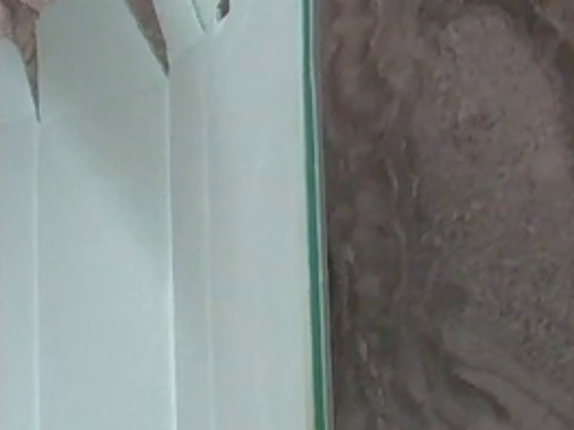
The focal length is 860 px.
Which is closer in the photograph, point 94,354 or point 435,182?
point 94,354

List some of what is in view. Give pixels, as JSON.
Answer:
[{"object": "sheet", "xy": [182, 199]}]

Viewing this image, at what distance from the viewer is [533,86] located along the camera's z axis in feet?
0.949

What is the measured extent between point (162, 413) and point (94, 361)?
0.123ft

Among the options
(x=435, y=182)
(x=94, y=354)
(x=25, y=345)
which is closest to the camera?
(x=94, y=354)

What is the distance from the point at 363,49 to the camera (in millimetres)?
321

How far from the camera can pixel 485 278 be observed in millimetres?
284

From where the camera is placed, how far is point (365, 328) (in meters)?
0.299

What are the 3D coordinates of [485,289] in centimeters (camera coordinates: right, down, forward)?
(6.6, 2.5, 28.3)

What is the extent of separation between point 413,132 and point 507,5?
0.056 m

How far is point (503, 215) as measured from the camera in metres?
0.285

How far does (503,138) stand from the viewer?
29.0 cm

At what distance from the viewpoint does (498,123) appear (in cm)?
29.2

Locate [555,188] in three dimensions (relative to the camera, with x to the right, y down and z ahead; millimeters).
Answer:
(89, -9, 280)

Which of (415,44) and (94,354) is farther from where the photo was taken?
(415,44)

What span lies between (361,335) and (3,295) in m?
0.164

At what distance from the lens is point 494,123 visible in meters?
0.293

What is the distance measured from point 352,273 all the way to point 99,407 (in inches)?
3.82
